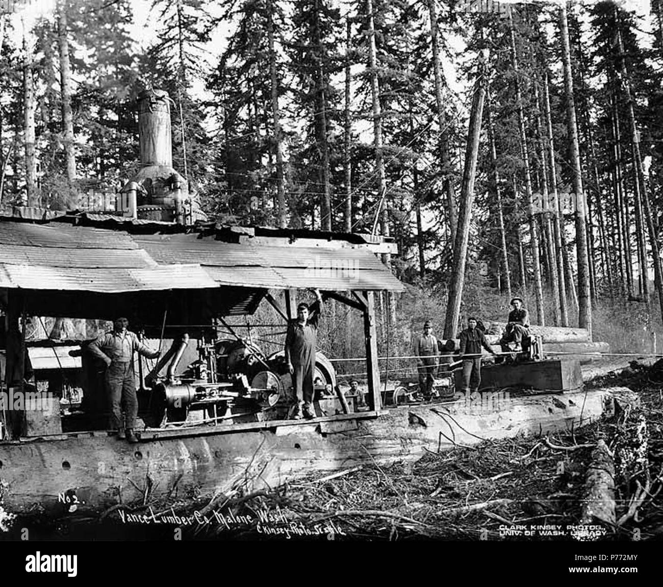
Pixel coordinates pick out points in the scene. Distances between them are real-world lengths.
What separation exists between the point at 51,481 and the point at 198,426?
8.01 ft

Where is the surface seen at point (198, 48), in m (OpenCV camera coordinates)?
(-4.51, -8.30, 27.67)

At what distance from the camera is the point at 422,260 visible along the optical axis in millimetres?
38406

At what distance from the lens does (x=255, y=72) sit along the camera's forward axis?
88.2 ft

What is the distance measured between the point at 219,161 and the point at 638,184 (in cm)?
1637

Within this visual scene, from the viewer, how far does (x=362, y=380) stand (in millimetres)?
21188

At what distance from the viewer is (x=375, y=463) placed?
1205 cm

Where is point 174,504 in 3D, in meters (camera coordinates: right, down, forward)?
(-1.94, 2.61, 10.09)

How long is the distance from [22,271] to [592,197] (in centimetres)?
3937

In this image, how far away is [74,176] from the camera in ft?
69.8

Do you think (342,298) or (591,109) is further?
(591,109)

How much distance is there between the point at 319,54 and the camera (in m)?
27.5

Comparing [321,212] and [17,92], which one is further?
[321,212]

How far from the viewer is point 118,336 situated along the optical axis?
36.5 ft

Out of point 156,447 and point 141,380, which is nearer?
point 156,447

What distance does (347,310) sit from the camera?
2448 cm

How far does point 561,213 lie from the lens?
118 feet

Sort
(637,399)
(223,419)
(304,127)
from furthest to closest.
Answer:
(304,127), (637,399), (223,419)

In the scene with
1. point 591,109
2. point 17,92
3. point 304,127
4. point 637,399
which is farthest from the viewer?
point 591,109

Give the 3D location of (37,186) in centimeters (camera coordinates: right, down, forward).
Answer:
(-743, -270, 2066)

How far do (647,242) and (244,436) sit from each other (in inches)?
1471

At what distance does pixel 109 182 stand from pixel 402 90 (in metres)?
10.4

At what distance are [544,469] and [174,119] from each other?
21.4m
